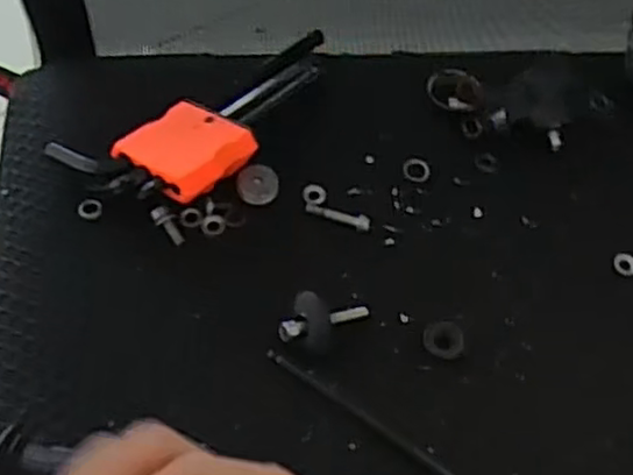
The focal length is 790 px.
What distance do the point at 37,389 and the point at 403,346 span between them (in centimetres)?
16.3

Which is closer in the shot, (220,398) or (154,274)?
(220,398)

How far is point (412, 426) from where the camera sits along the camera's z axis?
348mm

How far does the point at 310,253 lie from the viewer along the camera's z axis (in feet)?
1.280

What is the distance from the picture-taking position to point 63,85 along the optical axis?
1.495 ft

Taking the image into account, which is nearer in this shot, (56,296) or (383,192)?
(56,296)

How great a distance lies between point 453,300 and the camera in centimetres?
38.2

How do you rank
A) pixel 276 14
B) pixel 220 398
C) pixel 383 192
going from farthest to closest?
pixel 276 14
pixel 383 192
pixel 220 398

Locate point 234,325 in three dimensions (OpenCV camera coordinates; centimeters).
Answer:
(-3.8, 4.1, 36.6)

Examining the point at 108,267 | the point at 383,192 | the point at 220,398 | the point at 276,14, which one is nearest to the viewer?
the point at 220,398

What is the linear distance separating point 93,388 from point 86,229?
3.31 inches

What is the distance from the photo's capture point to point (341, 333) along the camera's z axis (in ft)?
1.207

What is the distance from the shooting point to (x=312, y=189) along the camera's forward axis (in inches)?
16.18

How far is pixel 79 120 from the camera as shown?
0.431 m

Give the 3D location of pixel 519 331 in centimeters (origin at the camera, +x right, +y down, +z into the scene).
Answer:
(9.8, 4.5, 37.4)

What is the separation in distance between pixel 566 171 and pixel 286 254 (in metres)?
0.159

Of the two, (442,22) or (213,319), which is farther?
(442,22)

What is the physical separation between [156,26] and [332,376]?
678 mm

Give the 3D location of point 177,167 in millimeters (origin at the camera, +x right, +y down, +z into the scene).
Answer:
(-66, -33, 373)

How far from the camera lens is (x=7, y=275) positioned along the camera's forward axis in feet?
1.236

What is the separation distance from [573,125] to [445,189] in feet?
0.271

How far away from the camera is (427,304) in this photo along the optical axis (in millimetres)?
380

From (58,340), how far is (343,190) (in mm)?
159
